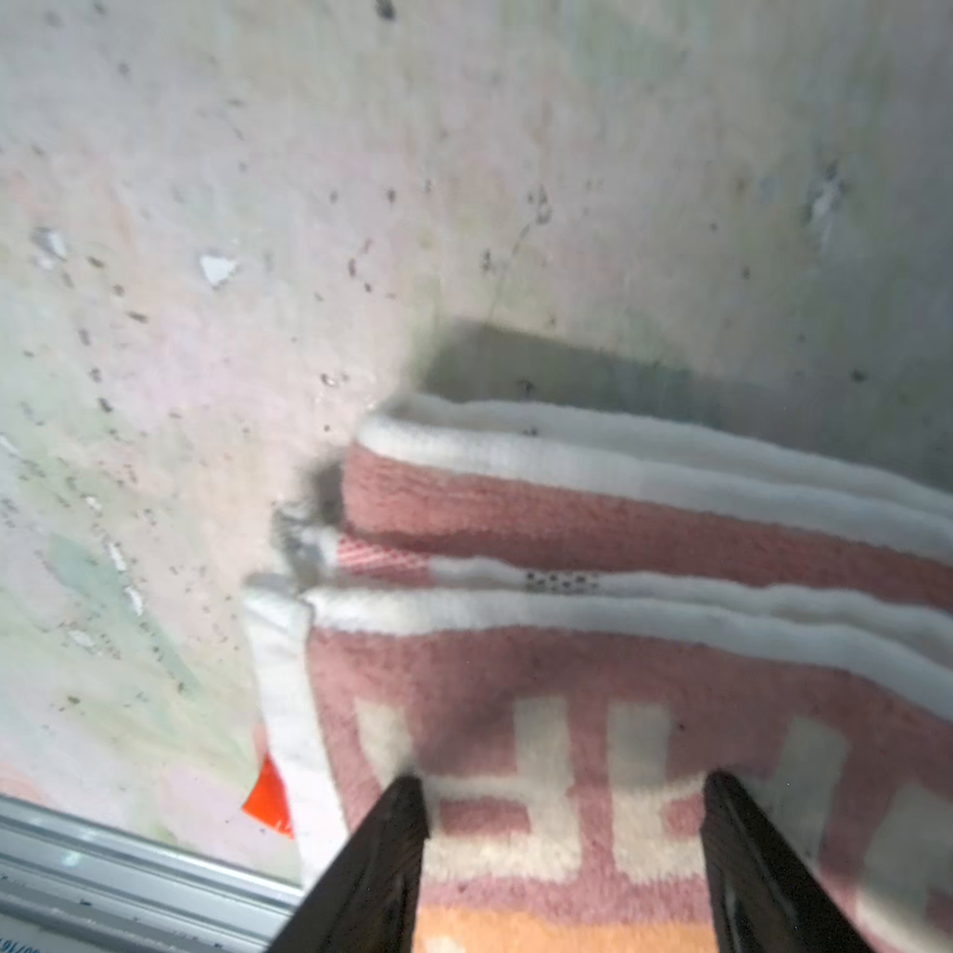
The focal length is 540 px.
sideways offset the folded towel at <687, 660> vs gripper
Measure in cm. A rough figure will do. Answer: 2 cm right
In the wrist cam view, is the folded towel at <687, 660> up or down from where the gripper points, and by how much? Measure in cm. A rough figure will do. Answer: 3 cm up
